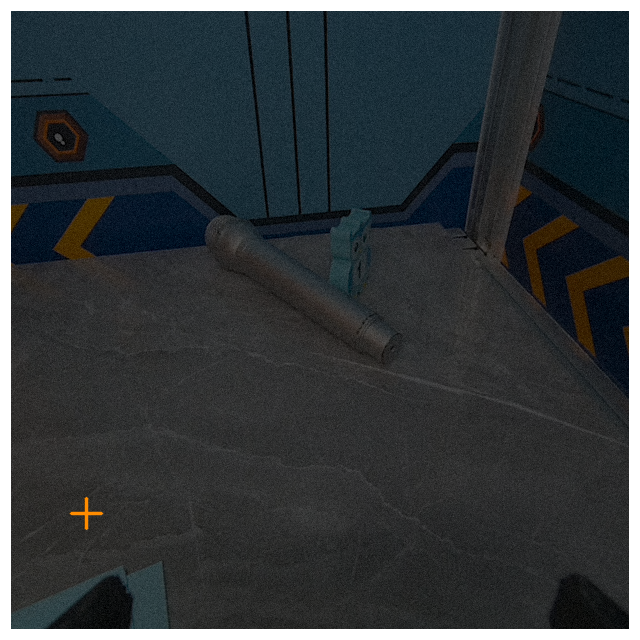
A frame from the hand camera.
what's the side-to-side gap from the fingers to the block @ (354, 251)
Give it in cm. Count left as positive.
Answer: -0.7
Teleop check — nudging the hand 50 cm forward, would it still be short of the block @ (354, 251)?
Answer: No
